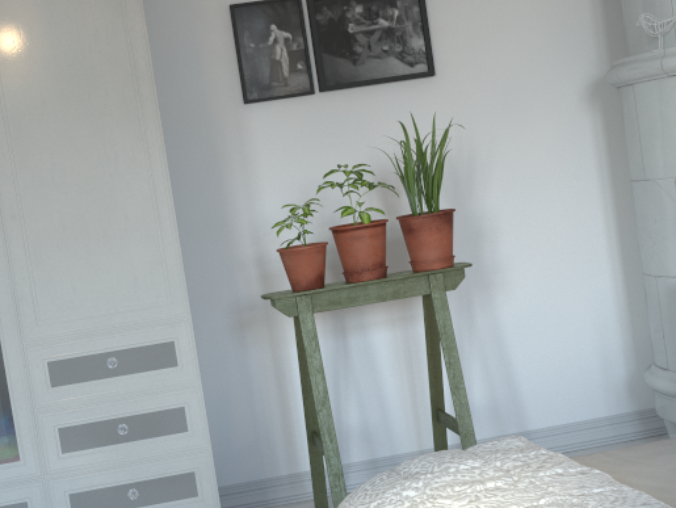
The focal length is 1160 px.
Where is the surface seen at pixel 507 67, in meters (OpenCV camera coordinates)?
(0.60, -0.67, 4.22)

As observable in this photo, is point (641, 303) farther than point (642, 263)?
Yes

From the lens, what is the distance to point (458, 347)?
4227 mm

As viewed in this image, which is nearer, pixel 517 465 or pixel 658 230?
pixel 517 465

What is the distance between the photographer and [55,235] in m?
3.20

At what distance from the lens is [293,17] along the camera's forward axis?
4.04 metres

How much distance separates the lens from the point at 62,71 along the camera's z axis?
318 cm

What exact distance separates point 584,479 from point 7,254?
1.90m

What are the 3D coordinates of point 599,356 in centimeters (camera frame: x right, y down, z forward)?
(95, 37, 434)

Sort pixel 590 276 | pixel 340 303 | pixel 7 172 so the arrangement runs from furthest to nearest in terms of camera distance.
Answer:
pixel 590 276 → pixel 340 303 → pixel 7 172

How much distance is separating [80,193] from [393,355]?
1434 mm

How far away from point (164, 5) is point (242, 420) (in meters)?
1.46

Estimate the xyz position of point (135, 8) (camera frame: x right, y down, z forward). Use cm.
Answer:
(-56, -68, 321)

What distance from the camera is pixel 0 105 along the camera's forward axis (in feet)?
10.3

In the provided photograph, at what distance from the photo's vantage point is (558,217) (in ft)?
14.1

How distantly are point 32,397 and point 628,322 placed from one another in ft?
7.35

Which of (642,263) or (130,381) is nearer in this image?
(130,381)

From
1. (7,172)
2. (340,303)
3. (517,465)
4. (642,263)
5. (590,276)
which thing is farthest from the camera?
(590,276)

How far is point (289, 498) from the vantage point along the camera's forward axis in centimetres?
408

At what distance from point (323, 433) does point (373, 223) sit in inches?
25.8

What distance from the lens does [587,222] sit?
431 centimetres

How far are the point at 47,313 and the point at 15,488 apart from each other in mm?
502

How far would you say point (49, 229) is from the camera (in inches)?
126
